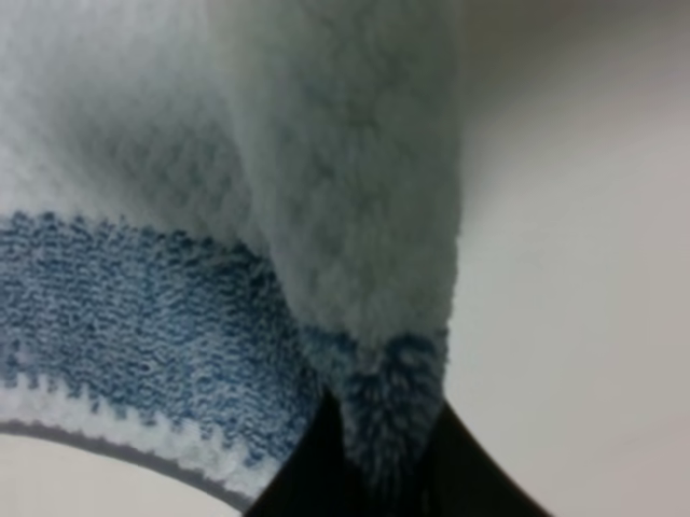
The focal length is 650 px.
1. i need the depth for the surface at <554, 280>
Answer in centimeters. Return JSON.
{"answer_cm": 20.0}
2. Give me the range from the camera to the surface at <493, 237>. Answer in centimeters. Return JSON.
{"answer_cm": 19.3}
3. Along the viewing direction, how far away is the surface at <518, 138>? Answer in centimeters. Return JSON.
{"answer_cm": 18.4}
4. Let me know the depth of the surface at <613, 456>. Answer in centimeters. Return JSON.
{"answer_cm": 22.3}
